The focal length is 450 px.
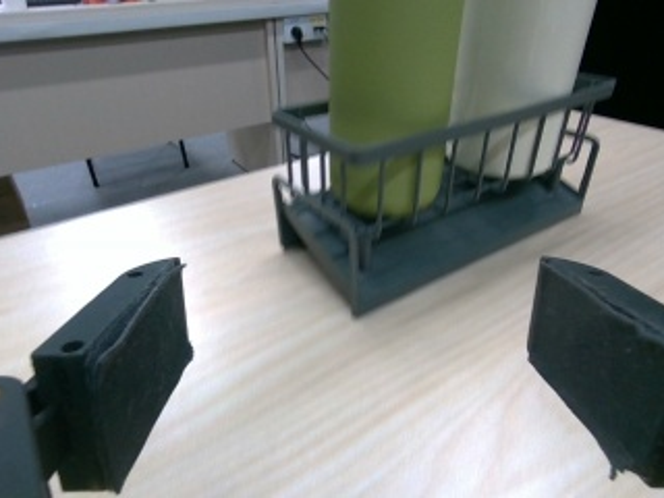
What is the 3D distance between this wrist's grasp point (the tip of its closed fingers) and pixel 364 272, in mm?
164

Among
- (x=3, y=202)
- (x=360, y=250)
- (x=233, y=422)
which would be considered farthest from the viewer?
(x=3, y=202)

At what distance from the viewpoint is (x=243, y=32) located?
58.27 inches

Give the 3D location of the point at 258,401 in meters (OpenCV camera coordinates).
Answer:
(-0.036, 0.074, 0.217)

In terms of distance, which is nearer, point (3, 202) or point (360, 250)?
point (360, 250)

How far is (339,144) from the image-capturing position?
0.223 meters

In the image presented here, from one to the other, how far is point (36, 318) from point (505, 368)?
0.275 m

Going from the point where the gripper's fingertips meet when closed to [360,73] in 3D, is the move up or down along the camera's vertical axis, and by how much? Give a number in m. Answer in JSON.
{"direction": "up", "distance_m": 0.097}

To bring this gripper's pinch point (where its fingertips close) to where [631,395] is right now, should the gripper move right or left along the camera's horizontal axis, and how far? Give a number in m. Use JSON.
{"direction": "right", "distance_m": 0.041}

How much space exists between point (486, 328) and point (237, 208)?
233 millimetres

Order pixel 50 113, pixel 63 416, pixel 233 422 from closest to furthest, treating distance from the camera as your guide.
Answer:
pixel 63 416 < pixel 233 422 < pixel 50 113

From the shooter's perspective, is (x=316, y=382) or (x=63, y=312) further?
(x=63, y=312)

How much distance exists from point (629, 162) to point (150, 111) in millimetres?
1387

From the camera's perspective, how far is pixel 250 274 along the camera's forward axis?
12.10 inches

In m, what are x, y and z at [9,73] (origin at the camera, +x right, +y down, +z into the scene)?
(-0.888, -0.483, 1.203)

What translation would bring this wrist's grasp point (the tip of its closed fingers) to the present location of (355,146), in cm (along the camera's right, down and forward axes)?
(0.4, -5.7, 10.7)

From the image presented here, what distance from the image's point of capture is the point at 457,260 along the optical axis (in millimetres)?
298

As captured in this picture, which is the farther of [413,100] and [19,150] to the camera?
[19,150]

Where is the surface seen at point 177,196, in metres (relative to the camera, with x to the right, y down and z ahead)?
(-0.145, -0.050, 0.418)

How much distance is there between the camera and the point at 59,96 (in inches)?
50.92

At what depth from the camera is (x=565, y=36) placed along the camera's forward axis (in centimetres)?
27.1

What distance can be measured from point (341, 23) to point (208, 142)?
245.3cm

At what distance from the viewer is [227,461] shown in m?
0.191

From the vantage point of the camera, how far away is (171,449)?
7.72 inches

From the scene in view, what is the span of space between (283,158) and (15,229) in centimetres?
108.1

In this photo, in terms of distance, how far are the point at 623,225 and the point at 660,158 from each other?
0.179 m

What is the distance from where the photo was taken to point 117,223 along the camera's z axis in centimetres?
37.4
